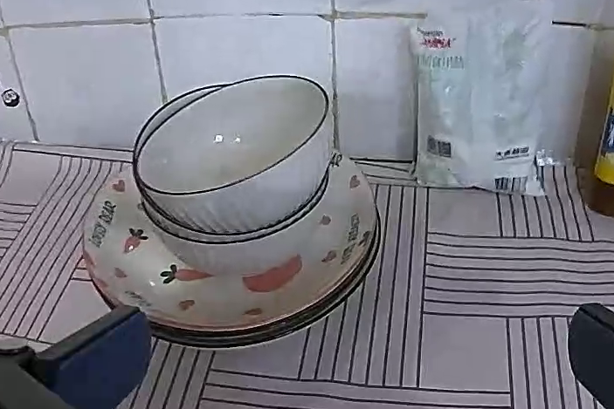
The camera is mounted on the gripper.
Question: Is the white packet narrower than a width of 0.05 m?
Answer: No.

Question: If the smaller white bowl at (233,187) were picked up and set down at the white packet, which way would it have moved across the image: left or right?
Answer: Right.

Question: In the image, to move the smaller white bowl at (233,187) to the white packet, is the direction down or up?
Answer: Up.

